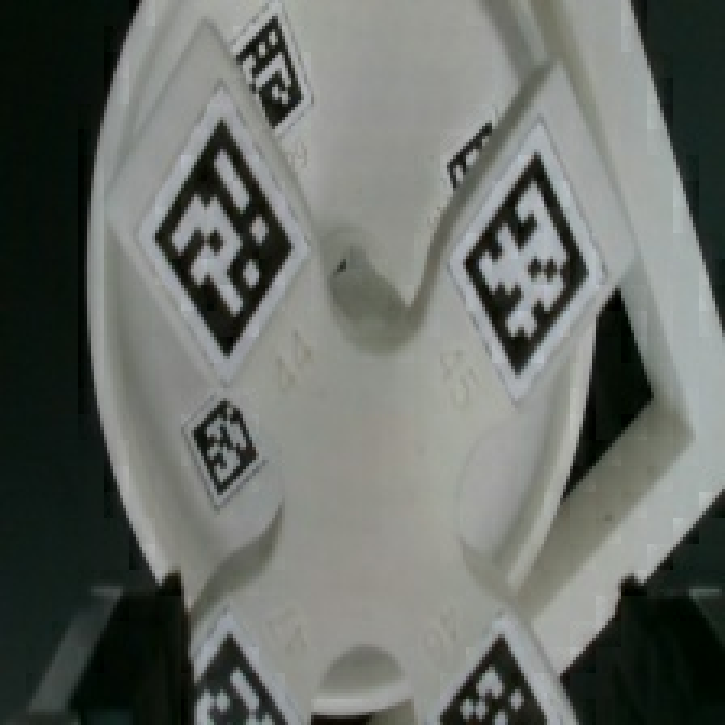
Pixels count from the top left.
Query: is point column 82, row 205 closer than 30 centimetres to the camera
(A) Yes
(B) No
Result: A
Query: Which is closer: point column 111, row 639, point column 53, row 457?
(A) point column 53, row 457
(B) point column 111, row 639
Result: B
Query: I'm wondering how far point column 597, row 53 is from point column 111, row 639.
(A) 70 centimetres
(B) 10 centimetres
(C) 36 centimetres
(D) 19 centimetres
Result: D
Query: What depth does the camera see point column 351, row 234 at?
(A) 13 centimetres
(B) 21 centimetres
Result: B
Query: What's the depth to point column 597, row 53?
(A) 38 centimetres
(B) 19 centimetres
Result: B
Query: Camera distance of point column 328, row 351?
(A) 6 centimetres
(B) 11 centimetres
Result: B
